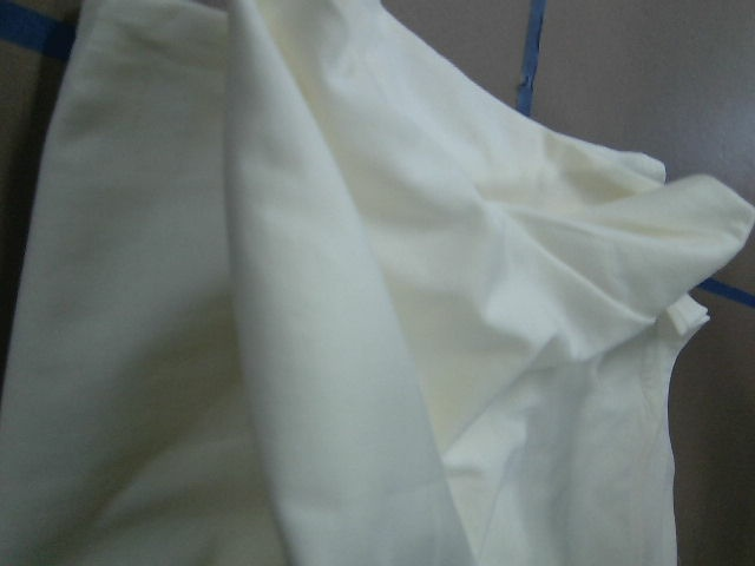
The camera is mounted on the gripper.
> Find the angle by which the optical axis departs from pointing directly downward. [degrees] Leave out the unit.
36
